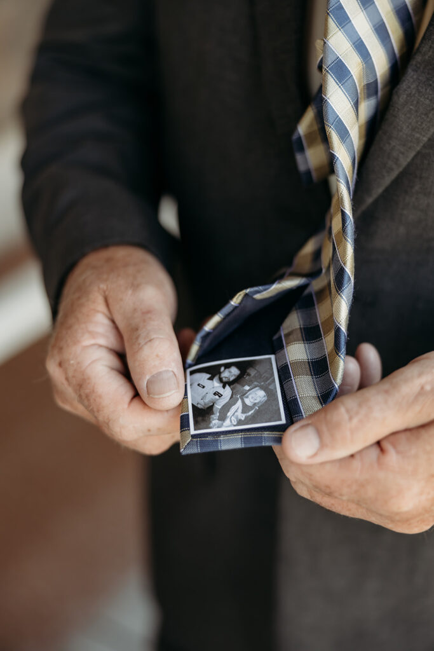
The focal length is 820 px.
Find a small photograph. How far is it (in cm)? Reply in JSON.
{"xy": [235, 394], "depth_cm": 43.0}
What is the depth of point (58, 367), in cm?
49.3
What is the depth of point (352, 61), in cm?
41.2
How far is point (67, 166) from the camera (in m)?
0.586
